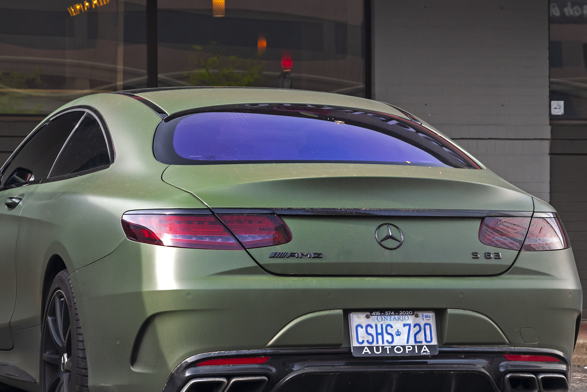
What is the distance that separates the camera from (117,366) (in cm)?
794

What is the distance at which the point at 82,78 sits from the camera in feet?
66.1

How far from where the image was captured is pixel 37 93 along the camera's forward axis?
65.6ft

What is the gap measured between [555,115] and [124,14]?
4.60m

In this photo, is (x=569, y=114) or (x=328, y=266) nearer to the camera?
(x=328, y=266)

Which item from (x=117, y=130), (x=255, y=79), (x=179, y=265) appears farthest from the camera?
(x=255, y=79)

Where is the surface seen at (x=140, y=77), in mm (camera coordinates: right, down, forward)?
(-1486, -1143, 20275)

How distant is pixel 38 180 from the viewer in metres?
10.3

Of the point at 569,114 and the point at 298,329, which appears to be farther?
the point at 569,114

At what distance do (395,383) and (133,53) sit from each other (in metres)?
12.8

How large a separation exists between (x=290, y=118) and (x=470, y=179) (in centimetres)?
108

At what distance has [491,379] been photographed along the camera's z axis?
8017 millimetres

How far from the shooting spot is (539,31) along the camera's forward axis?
2120 centimetres

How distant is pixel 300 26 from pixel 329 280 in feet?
43.7

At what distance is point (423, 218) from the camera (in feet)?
26.5

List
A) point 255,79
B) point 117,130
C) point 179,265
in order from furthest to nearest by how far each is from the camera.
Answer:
point 255,79 > point 117,130 > point 179,265

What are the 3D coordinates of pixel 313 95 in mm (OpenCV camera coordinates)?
(95, -486, 10116)

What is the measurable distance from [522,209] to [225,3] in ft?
41.2

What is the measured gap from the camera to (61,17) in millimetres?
20065

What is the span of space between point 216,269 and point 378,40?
1315 centimetres

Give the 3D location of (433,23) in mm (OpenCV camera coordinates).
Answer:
(1396, -1712, 20792)

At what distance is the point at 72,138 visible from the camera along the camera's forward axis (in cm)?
1009
